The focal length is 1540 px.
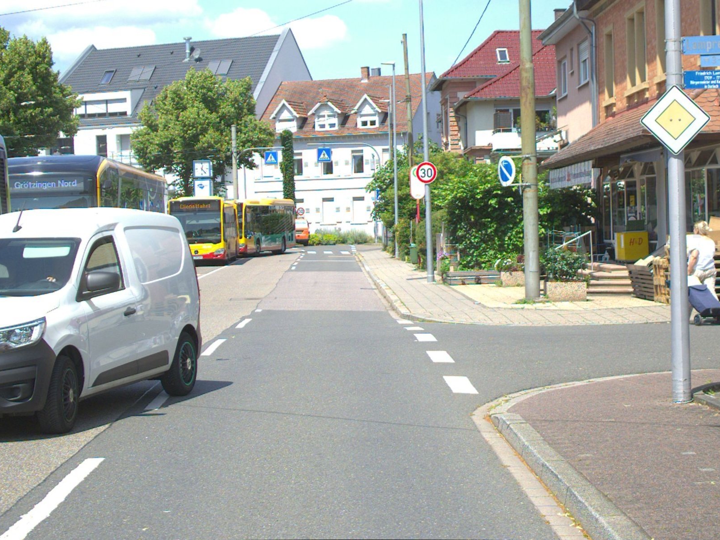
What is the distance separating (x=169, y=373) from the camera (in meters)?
14.1

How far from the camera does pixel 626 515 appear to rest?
8.01 metres

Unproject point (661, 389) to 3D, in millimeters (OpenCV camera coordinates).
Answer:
(2829, 1119, 14477)

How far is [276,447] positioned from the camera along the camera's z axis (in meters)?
11.3

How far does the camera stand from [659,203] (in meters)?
34.4

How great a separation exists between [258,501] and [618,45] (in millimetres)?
33249

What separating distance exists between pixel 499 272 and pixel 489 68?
127ft

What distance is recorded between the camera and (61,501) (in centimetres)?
907

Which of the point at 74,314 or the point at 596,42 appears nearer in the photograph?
the point at 74,314

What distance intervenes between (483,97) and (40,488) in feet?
211

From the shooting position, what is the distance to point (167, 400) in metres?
14.4

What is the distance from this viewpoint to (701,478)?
9.02 meters

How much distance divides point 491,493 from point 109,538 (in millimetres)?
2520

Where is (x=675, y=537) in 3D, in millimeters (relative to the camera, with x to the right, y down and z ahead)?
(1492, 1253, 7284)

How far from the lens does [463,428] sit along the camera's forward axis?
12628mm

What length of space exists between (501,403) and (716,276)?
1032 centimetres

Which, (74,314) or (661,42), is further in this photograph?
(661,42)

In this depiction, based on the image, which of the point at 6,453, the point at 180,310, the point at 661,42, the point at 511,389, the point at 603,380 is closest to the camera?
the point at 6,453

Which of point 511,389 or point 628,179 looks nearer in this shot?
point 511,389

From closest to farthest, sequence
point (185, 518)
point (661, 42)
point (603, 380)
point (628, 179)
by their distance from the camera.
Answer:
point (185, 518)
point (603, 380)
point (661, 42)
point (628, 179)

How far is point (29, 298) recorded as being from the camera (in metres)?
12.3

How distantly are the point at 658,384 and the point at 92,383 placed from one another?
5923mm

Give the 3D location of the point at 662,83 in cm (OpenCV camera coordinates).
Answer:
(688, -422, 3510)
